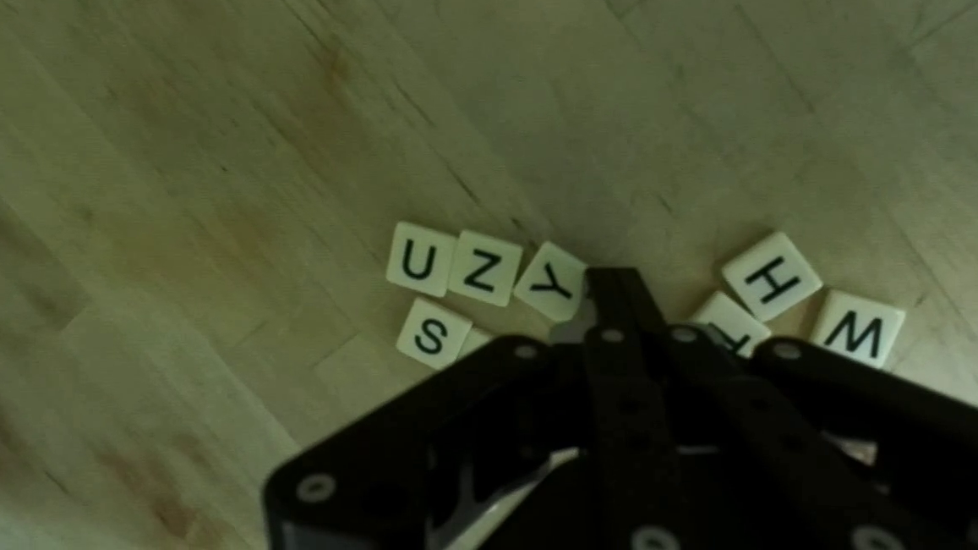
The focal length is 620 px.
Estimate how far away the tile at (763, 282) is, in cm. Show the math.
True span ≈ 1.9 cm
Edges: (740, 298), (802, 256)
Apparent span = √((802 - 740)² + (298 - 256)²) = 75 px
Depth = focal length · true span / apparent span = 620 · 1.9 / 75 = 15.7 cm
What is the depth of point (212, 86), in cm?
18.3
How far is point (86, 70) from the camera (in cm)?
18.9
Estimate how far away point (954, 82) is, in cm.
14.9
